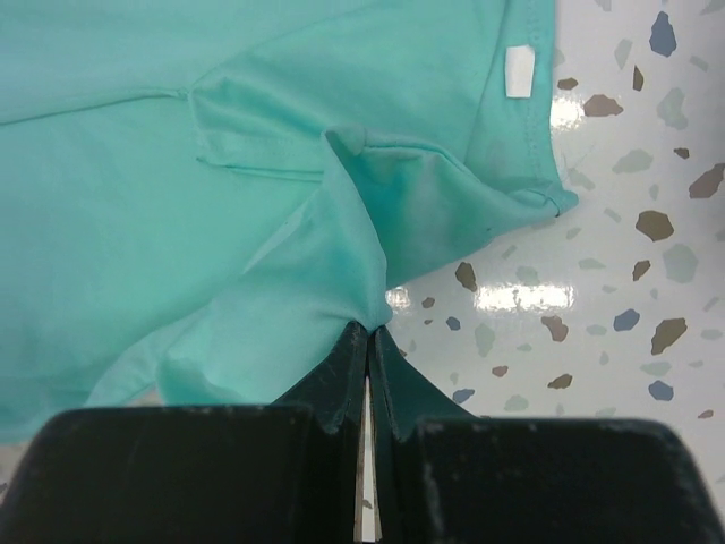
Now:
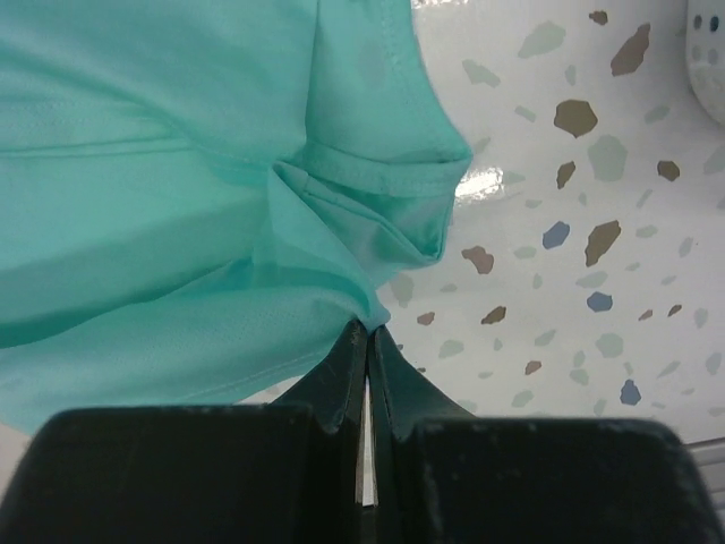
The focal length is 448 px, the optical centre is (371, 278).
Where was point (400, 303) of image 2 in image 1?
[480, 351]
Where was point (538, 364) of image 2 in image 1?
hidden
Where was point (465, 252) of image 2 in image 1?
[544, 318]
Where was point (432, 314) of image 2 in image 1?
[505, 368]
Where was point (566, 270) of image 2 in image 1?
[632, 354]
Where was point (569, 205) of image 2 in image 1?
[641, 297]
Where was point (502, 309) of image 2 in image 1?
[568, 377]
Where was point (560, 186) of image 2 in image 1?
[634, 279]
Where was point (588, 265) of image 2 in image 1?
[653, 354]
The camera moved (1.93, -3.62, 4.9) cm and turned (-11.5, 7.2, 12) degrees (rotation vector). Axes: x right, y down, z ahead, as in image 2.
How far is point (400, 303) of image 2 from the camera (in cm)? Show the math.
In image 1: (480, 351)
Lens distortion: small
Without the rotation = (480, 351) rotated by (11.5, -7.2, -12) degrees = (425, 243)
Shift in y = 243 - 303 = -60 px
Pixels from centre = 243 - 278 = -35 px
Depth = (focal length * move down - pixels from centre * move ahead) / shift = (448 * (-3.62) - (-35) * 4.9) / (-60) = (-1621.76 - (-171.5)) / (-60) = -1450.26 / (-60) = 24.2 cm
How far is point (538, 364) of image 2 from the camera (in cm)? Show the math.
In image 1: hidden, so can't triangulate
Depth: about 26.3 cm
